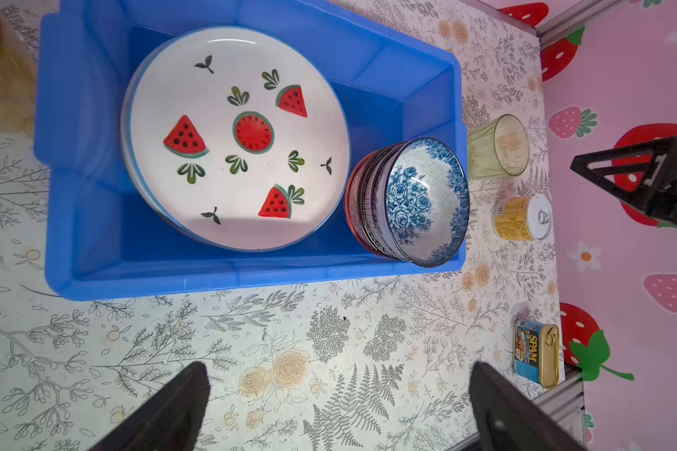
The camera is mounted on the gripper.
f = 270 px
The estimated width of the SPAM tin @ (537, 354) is 77 mm.
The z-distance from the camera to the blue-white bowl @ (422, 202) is 314 mm.
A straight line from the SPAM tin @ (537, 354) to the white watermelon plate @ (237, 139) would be 571 mm long.
